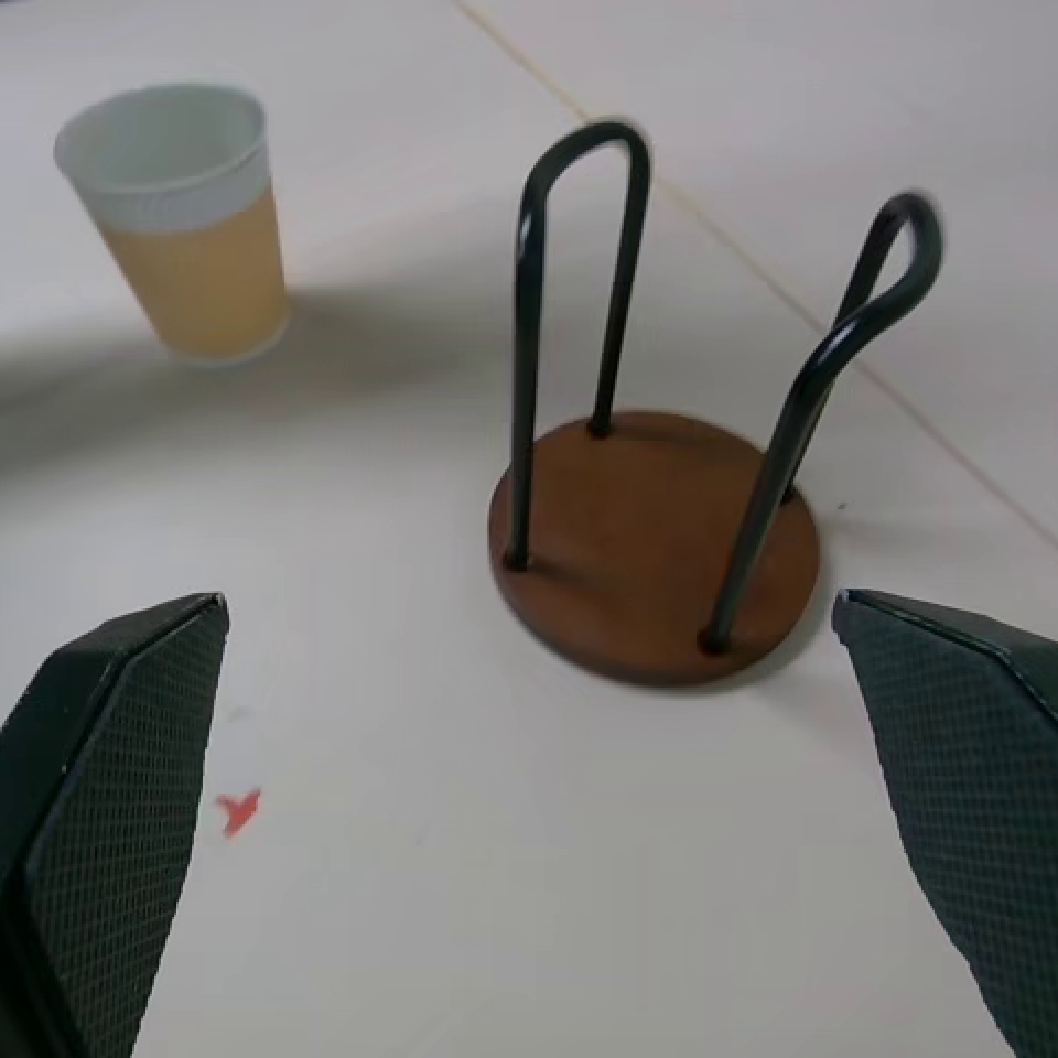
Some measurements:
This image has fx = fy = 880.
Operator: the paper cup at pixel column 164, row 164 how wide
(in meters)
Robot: 0.060m.
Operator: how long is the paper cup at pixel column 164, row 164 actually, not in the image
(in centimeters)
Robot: 10.0cm.
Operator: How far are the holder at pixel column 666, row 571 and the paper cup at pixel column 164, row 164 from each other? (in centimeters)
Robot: 24.5cm.
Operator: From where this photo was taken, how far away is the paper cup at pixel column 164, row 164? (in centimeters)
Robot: 33.6cm.
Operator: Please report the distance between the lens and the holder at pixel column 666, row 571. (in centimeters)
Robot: 27.1cm.
